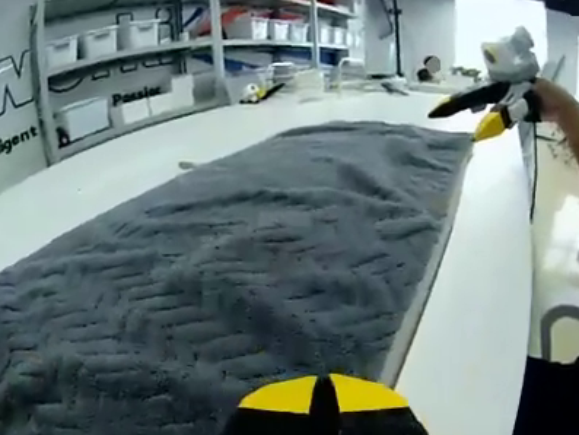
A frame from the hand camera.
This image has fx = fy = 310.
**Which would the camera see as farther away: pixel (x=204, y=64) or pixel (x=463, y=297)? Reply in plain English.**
Looks like pixel (x=204, y=64).

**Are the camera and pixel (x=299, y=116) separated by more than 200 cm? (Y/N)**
N

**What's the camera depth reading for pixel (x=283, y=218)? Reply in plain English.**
Close to 24.4 cm.

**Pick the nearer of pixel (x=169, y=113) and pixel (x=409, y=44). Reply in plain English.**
Closer: pixel (x=169, y=113)

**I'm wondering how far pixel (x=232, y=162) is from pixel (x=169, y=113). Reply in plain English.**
217.8 cm or so.

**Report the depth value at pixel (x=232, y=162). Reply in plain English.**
The depth is 41.3 cm.

